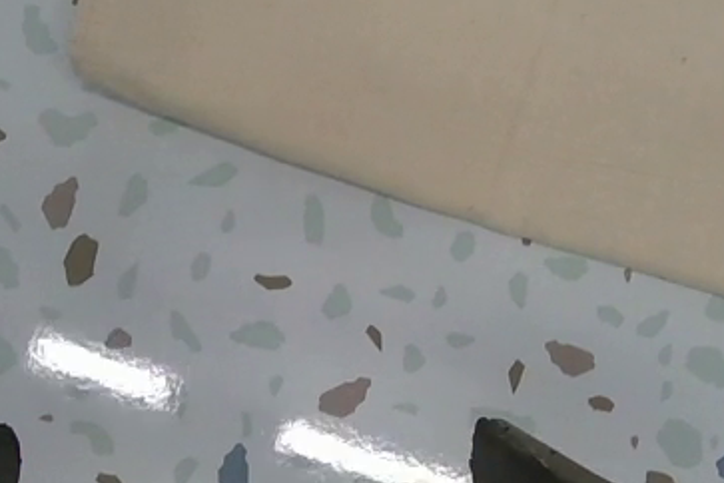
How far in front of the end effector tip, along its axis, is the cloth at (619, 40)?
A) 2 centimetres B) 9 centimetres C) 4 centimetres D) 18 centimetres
D
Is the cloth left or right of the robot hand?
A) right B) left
A
